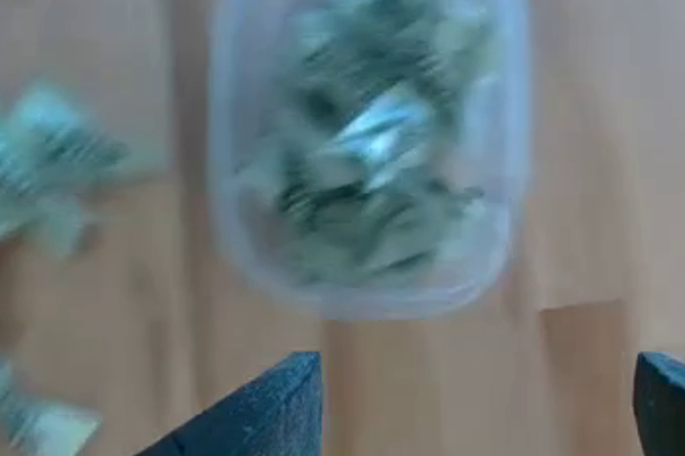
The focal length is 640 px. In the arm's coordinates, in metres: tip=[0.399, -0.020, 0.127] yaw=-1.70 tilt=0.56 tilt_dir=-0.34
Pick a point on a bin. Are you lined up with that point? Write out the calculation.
Bin: pixel (368, 129)
Spot straight below the gripper: (407, 382)
Offset right in the image ≈ -0.018 m
Offset up in the image ≈ 0.081 m
Image right, in the arm's axes = (cos(yaw), sin(yaw)) = (cos(-1.70), sin(-1.70)) = (-0.129, -0.992)
Image up, in the arm's axes = (-sin(yaw), cos(yaw)) = (0.992, -0.129)
Move = offset right * image right + offset up * image up = -0.018 * (-0.129, -0.992) + 0.081 * (0.992, -0.129) = (0.083, 0.007) m
Target = tip + move = (0.399, -0.020) + (0.083, 0.007) = (0.482, -0.013) m
Length of the move = sqrt(0.083^2 + 0.007^2) = 0.083 m
Lined up (within 0.02 m)? 0.083 >= 0.02, so no
